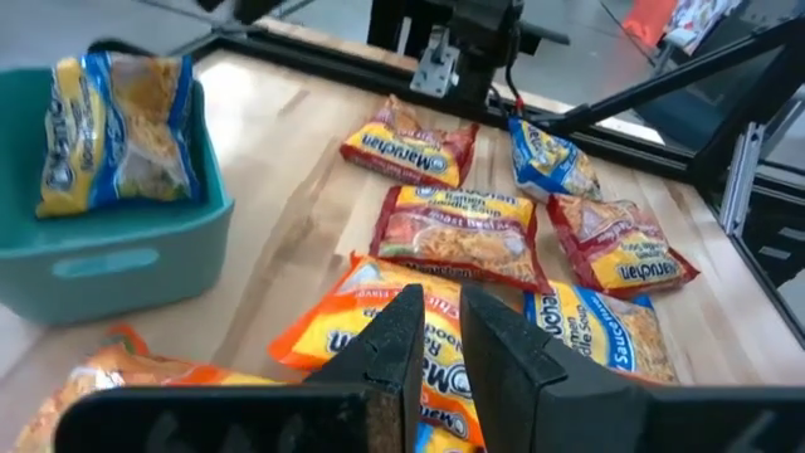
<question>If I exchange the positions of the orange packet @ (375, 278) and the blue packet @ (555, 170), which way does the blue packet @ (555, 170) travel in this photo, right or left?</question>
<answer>left</answer>
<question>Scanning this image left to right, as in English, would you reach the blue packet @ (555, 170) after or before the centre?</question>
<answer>after</answer>
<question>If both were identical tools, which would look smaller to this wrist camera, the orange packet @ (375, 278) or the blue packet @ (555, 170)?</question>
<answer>the blue packet</answer>
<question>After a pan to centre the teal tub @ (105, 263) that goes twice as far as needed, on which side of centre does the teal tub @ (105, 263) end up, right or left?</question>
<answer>right</answer>
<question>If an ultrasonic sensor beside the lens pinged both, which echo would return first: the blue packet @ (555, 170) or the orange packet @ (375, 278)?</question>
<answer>the orange packet</answer>
